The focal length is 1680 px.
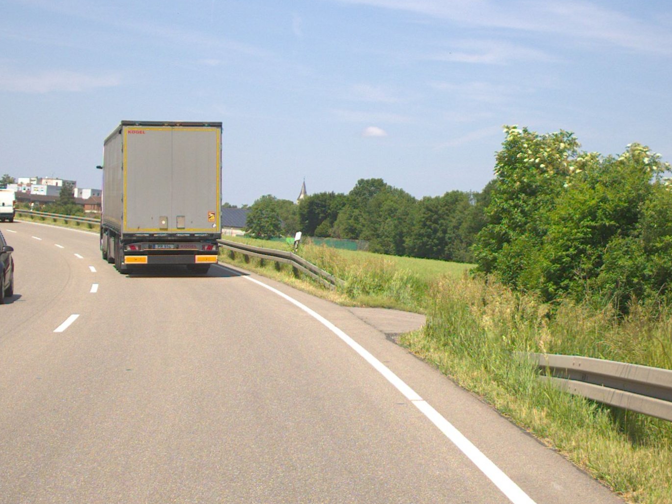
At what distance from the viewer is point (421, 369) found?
17.4 m

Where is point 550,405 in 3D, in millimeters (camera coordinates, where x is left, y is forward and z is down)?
(-1673, 13103, 1186)

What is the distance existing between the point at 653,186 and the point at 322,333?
33.0 feet

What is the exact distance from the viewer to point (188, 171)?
4204 cm

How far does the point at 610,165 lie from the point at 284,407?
1915cm

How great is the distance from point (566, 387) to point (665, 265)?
1722 centimetres

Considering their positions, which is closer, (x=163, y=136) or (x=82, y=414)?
(x=82, y=414)

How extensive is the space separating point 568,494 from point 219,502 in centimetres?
198

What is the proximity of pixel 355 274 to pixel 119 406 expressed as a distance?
64.9 feet

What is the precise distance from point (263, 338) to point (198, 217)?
20548mm

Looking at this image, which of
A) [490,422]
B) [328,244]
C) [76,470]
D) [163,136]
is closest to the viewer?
[76,470]

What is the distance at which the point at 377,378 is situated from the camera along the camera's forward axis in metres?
16.5

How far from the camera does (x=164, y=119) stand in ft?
138

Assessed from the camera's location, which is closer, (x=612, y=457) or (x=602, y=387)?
(x=612, y=457)

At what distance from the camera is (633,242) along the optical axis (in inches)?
1193

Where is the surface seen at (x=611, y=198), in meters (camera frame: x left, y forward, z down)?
(-5.06, 30.93, -0.98)

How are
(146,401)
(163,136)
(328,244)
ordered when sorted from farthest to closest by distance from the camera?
1. (163,136)
2. (328,244)
3. (146,401)

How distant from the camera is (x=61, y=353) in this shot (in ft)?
62.9

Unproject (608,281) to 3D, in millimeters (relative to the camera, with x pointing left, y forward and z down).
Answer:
(-4891, 30143, 534)

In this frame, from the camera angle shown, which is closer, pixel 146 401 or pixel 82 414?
pixel 82 414

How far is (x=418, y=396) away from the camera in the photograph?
14799 mm

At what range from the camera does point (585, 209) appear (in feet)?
102

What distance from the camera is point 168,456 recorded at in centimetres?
1108
